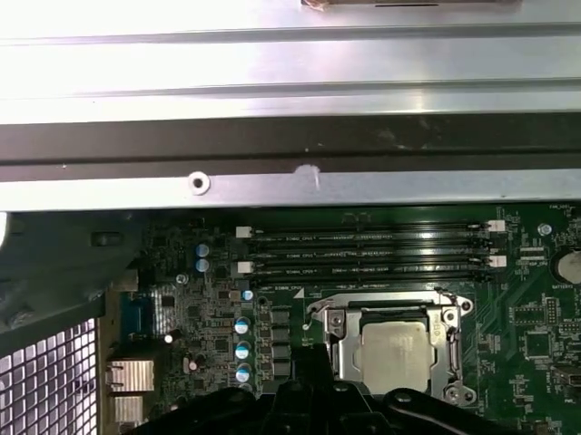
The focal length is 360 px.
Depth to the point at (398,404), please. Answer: 0.104 metres
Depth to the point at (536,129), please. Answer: 0.075 metres
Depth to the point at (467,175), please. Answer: 0.075 metres
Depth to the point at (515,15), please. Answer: 0.251 metres
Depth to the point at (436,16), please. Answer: 0.251 metres
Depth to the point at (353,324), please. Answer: 0.214 metres
